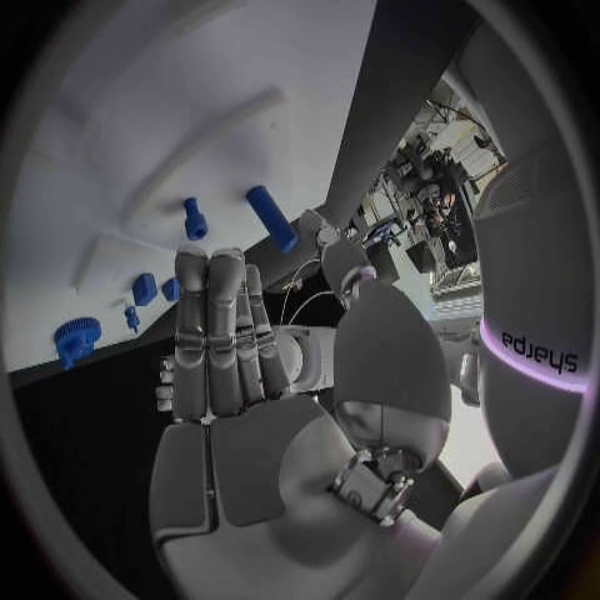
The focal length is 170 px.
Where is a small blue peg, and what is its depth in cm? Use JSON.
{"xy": [194, 219], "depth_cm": 8.4}
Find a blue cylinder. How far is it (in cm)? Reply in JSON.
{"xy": [270, 216], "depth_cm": 11.3}
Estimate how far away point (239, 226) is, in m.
0.160
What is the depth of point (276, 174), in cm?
12.0
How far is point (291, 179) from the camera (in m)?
0.138
